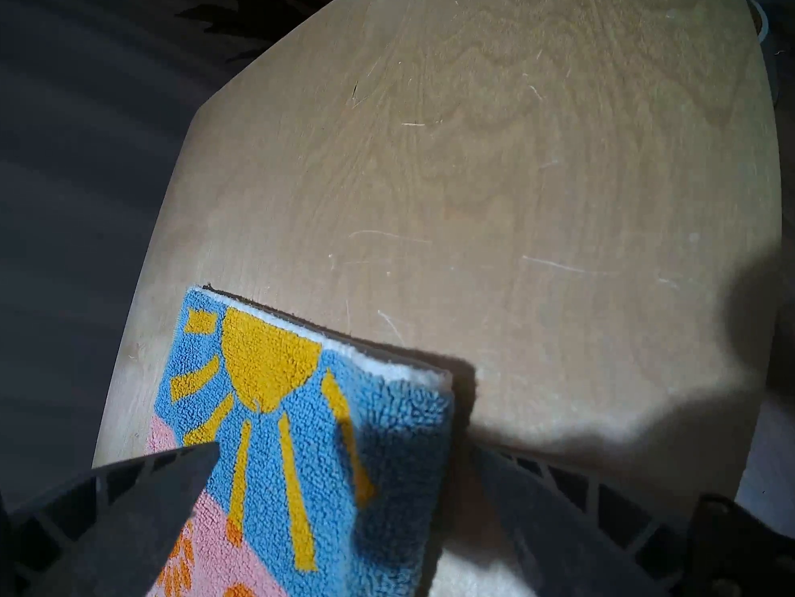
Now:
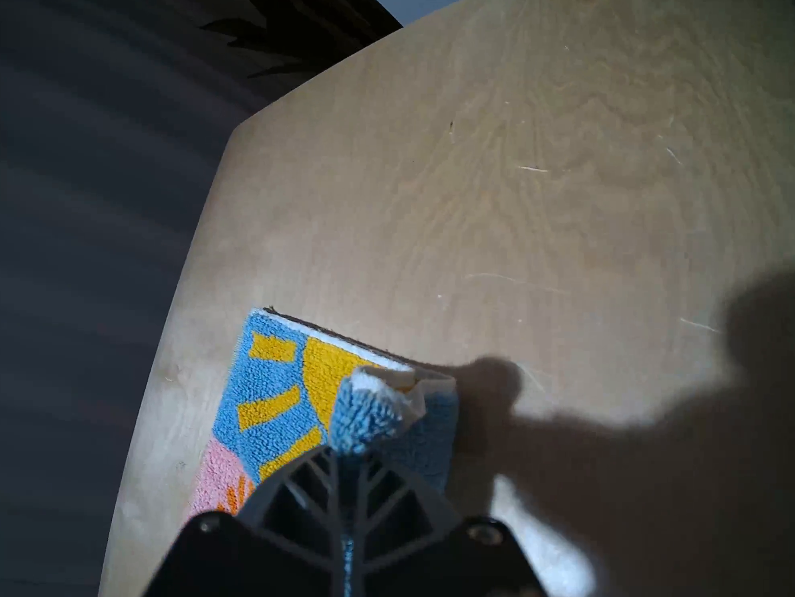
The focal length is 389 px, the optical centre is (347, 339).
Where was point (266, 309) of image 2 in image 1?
[202, 284]
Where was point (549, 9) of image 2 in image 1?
out of view
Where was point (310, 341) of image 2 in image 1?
[229, 311]
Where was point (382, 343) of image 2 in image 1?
[284, 306]
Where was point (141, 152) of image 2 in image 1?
[120, 140]
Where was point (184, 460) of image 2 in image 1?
[137, 432]
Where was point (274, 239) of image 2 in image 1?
[215, 215]
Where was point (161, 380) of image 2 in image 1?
[126, 358]
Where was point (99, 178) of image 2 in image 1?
[79, 167]
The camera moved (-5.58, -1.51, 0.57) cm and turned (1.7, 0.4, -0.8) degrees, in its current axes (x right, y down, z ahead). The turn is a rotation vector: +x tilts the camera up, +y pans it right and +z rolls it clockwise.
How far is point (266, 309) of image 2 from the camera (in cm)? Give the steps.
Match in image 1: (202, 284)
Lens distortion: small
Corrected for the turn = (202, 284) rotated by (-1.7, -0.4, 0.8) degrees = (200, 294)
Shift in x = 200 - 266 = -66 px
Pixels from centre = 200 - 347 = -147 px
Depth = (focal length × move right - pixels from centre × move ahead) / shift = (389 × (-5.58) - (-147) × 0.57) / (-66) = (-2170.62 - (-83.79)) / (-66) = -2086.83 / (-66) = 31.6 cm
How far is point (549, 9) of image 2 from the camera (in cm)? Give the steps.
Match in image 1: out of view, so can't triangulate
Depth by eye ≈ 18.3 cm
